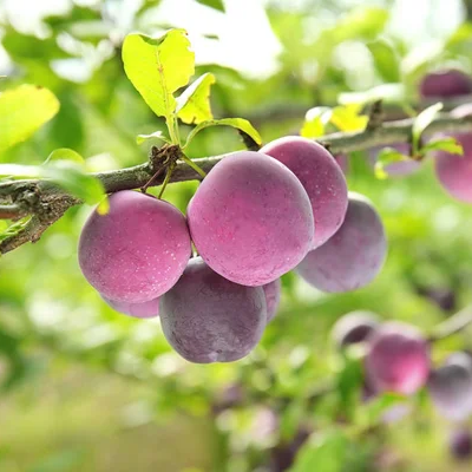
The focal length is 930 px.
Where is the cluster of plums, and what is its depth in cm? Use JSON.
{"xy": [233, 248], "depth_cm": 31.3}
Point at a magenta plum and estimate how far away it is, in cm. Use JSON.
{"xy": [251, 218], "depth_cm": 31.1}
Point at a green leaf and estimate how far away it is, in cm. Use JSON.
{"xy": [158, 67], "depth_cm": 33.0}
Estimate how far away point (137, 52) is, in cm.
32.7
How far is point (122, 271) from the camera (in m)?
0.318
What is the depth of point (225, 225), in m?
0.311
